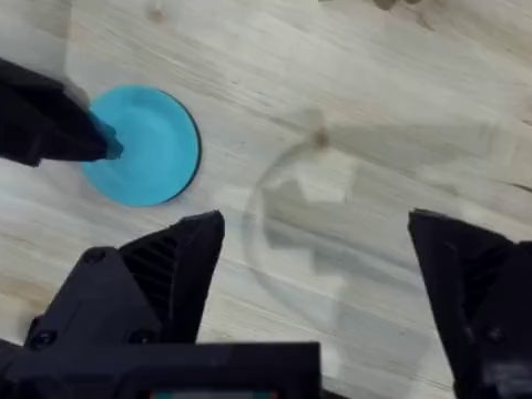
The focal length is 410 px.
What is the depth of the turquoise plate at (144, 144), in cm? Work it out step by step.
True size ≈ 11.4 cm
Opposite edges: (134, 205), (151, 87)
Apparent size = sqrt((151 - 134)^2 + (205 - 87)^2) = 119 px
Depth = focal length * true size / apparent size = 410 * 11.4 / 119 = 39.3 cm
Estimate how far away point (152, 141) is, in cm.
39.1
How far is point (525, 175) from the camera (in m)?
0.405
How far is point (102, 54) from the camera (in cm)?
38.4
